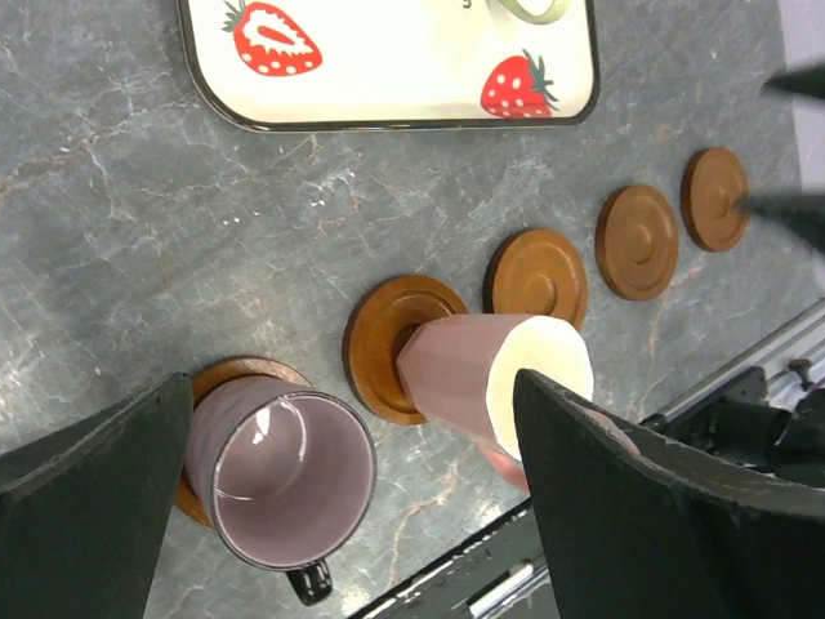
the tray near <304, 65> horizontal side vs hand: left
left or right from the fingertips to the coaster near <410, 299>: right
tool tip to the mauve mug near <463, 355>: 18.0cm
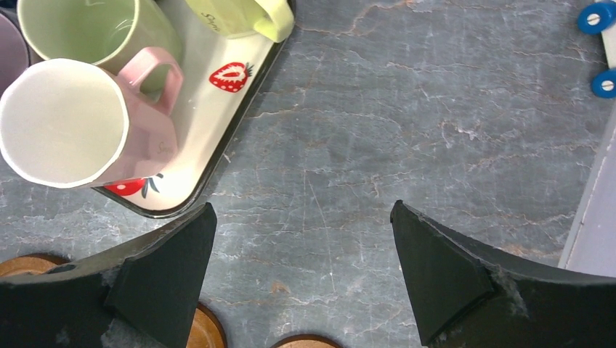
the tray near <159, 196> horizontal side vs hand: left
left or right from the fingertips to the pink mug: left
